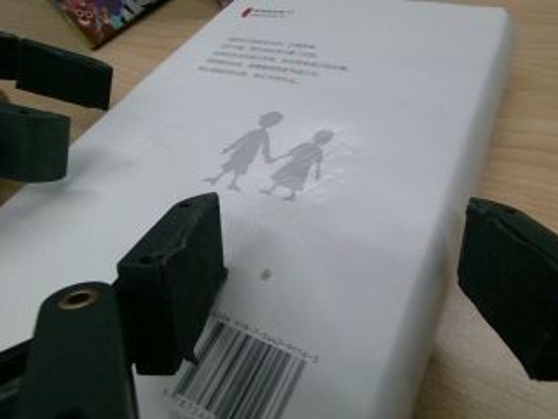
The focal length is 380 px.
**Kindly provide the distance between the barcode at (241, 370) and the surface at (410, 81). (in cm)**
~12 cm.

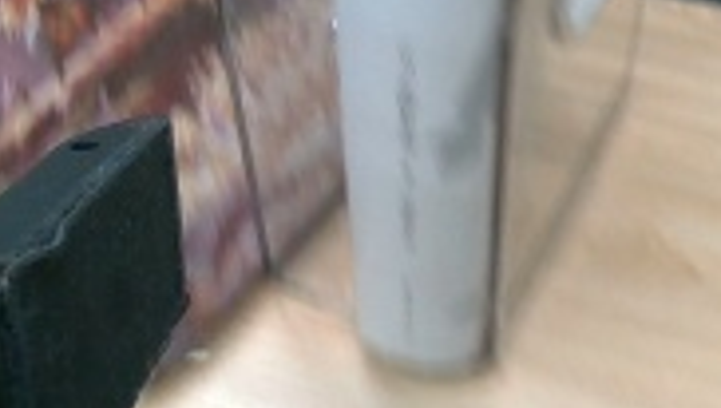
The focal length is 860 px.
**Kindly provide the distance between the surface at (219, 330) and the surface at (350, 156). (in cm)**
~10 cm.

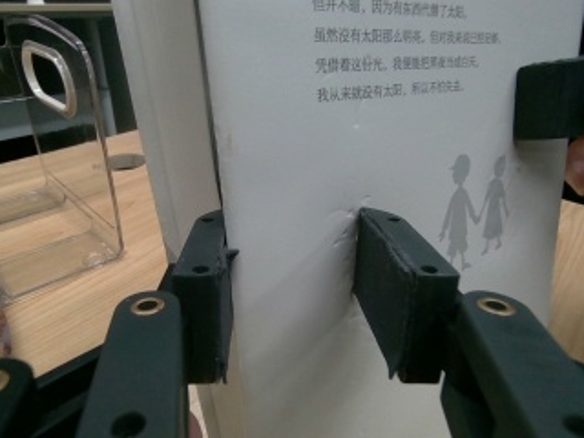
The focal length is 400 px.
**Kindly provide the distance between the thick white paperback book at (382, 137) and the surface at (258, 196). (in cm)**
~4 cm.

